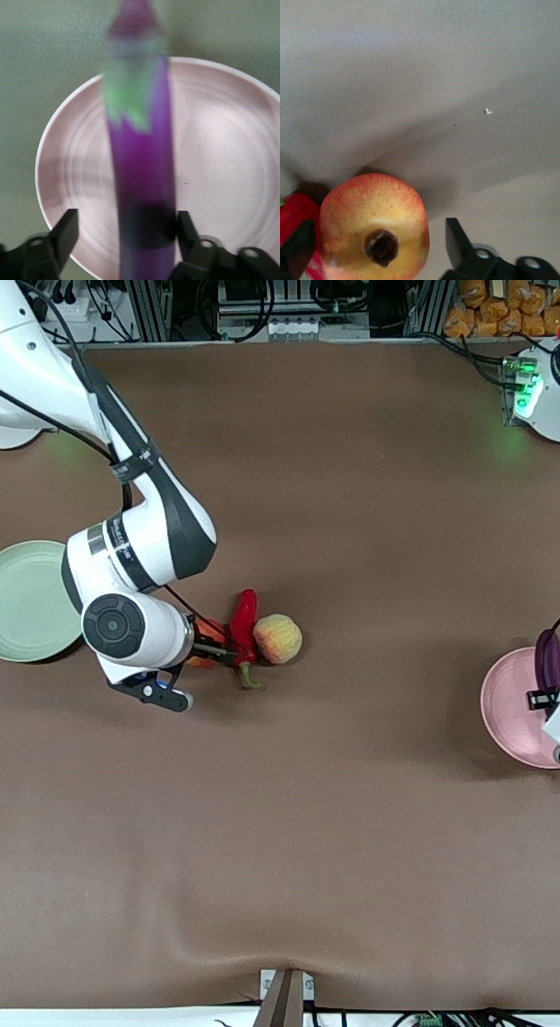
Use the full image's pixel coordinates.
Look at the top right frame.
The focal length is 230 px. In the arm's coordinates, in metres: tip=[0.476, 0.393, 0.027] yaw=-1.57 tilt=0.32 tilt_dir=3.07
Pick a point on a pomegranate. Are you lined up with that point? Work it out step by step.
Pomegranate: at (374, 228)
Going straight down, the gripper lands at: (383, 197)
Gap right in the image: about 0.001 m
Gap up in the image: about 0.031 m (measured parallel to the ground, though from here the point appears below the landing spot)
Image right, in the arm's axes = (cos(yaw), sin(yaw)) = (cos(-1.57), sin(-1.57)) = (0.001, -1.000)
Image up, in the arm's axes = (-sin(yaw), cos(yaw)) = (1.000, 0.001)
Move = gap right * image right + gap up * image up = 0.001 * (0.001, -1.000) + 0.031 * (1.000, 0.001) = (0.031, -0.001) m
Goal = tip + move = (0.476, 0.393) + (0.031, -0.001) = (0.507, 0.392) m
Length of the move = sqrt(0.031^2 + (-0.001)^2) = 0.031 m
Lined up (within 0.02 m)? 0.031 >= 0.02, so no
